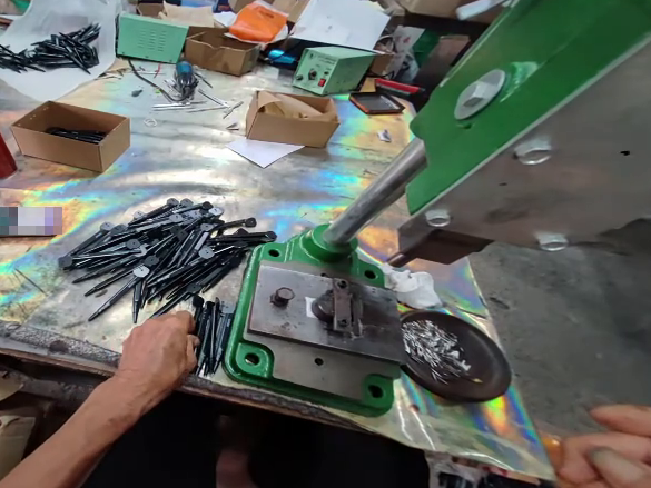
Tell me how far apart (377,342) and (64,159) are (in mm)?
526

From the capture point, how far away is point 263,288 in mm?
387

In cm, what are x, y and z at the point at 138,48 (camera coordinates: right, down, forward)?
(-41.6, -63.2, 72.4)

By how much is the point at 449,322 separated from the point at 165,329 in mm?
348

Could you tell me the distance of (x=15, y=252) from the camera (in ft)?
1.08

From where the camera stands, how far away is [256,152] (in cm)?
63.4

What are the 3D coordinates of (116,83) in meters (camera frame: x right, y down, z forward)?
(-0.433, -0.480, 0.655)

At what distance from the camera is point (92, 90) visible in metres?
0.61

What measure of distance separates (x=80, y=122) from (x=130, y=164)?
12.3 cm

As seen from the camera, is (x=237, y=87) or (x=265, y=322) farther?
(x=237, y=87)

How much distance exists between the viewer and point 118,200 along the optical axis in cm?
43.7

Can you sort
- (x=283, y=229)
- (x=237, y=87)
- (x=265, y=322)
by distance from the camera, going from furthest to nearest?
(x=237, y=87), (x=283, y=229), (x=265, y=322)

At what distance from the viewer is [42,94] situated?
1.776 ft

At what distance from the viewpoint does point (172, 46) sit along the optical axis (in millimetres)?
745

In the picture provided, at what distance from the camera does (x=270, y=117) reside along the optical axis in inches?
24.90

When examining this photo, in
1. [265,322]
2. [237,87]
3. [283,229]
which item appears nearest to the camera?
[265,322]

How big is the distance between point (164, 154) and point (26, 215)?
27.5 cm

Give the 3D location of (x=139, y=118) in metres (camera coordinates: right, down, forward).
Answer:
(-0.337, -0.325, 0.594)

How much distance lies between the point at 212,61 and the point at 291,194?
1.820 feet

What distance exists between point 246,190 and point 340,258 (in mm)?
202

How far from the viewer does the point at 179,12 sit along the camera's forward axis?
82.9 cm
